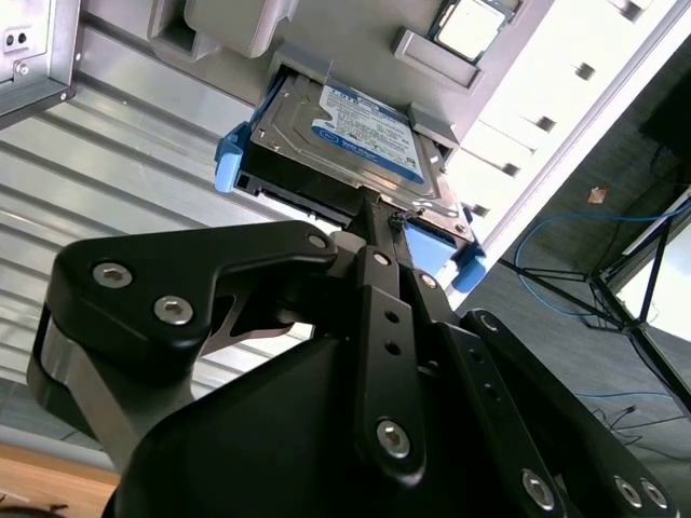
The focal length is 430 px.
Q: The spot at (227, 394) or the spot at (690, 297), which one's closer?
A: The spot at (227, 394).
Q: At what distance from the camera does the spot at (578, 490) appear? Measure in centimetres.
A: 8.3 centimeters.
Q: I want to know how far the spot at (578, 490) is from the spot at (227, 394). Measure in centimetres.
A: 7.0 centimeters.
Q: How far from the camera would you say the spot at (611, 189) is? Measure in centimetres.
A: 120.8 centimeters.
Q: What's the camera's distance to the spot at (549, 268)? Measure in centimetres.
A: 137.0 centimeters.
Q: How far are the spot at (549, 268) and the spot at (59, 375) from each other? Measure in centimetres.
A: 147.5 centimeters.
